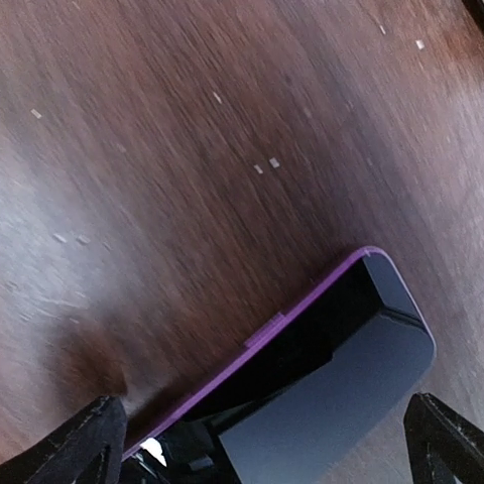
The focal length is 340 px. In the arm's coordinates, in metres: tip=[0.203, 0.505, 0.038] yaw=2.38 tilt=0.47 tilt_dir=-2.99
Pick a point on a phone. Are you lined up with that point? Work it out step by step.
Phone: at (336, 383)
Spot straight below the gripper: (247, 391)
Offset right in the image ≈ 0.036 m
Offset up in the image ≈ -0.004 m
Image right, in the arm's axes = (cos(yaw), sin(yaw)) = (cos(2.38), sin(2.38)) = (-0.724, 0.690)
Image up, in the arm's axes = (-sin(yaw), cos(yaw)) = (-0.690, -0.724)
Move = offset right * image right + offset up * image up = 0.036 * (-0.724, 0.690) + (-0.004) * (-0.690, -0.724) = (-0.023, 0.028) m
Target = tip + move = (0.203, 0.505) + (-0.023, 0.028) = (0.180, 0.533) m
Distance to move = sqrt((-0.023)^2 + 0.028^2) = 0.036 m
Lined up (within 0.02 m)? 0.036 >= 0.02, so no
